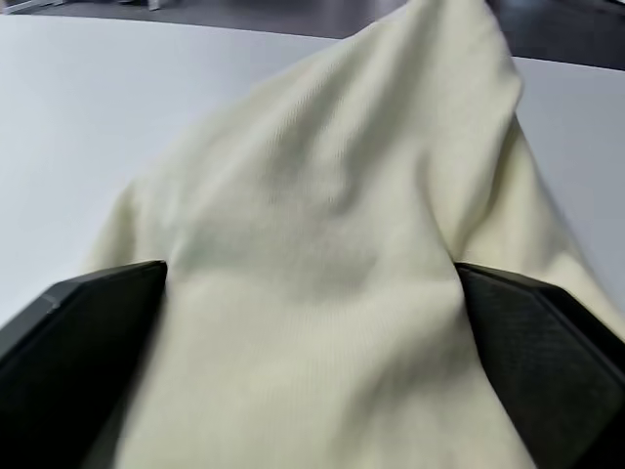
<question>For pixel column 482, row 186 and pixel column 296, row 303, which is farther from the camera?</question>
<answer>pixel column 482, row 186</answer>
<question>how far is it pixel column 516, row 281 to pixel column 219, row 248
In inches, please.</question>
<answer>3.1 inches</answer>
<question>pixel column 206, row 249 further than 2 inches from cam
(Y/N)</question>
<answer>Y</answer>
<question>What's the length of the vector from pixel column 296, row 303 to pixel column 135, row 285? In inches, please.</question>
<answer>1.8 inches</answer>
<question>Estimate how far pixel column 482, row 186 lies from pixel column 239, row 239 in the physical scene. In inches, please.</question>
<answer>3.4 inches</answer>
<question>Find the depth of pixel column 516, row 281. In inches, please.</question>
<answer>2.8 inches</answer>
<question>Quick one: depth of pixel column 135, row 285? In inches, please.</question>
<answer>3.2 inches</answer>
